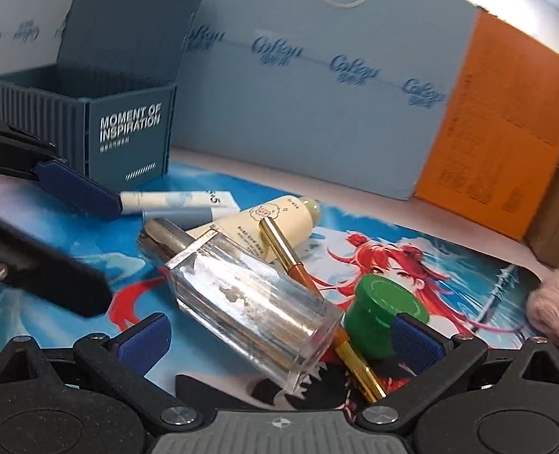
The z-distance from the camera to the light blue paper bag at (314, 67) is fourteen inches.
The Euclidean distance from the slim gold pen-like tube at (287, 255) to the light blue paper bag at (314, 67) measures nine inches.
The depth of the slim gold pen-like tube at (287, 255) is eight inches.
From the lens, the spot at (116, 159) is about ten inches away.
Taking depth into account, the spot at (283, 249) and the orange carton at (503, 127) are fifteen inches apart.
From where the picture was taken, the green plastic screw cap at (376, 306) is about seven inches away.
The orange carton at (503, 127) sits fifteen inches from the camera.
The camera sees the spot at (327, 165) at a depth of sixteen inches.
